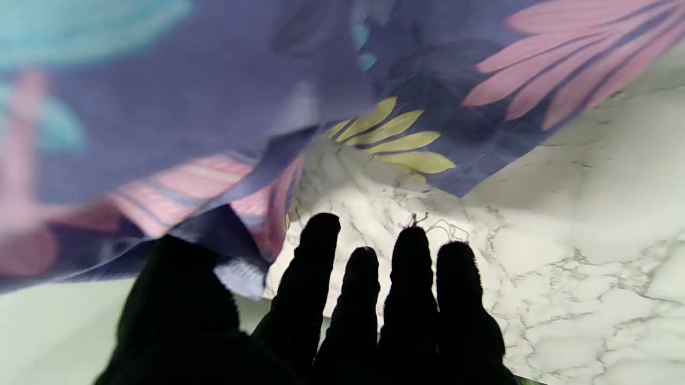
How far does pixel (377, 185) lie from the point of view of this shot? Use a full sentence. The z-distance from the camera to pixel (377, 185) is 20.9 cm.
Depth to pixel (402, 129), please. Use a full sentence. From where the picture was taken, pixel (402, 129) is about 15.9 cm away.
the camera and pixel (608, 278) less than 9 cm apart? No.
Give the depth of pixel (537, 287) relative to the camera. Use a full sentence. The distance from the camera to pixel (537, 287) is 24.3 cm.
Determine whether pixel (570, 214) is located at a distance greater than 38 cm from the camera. No.
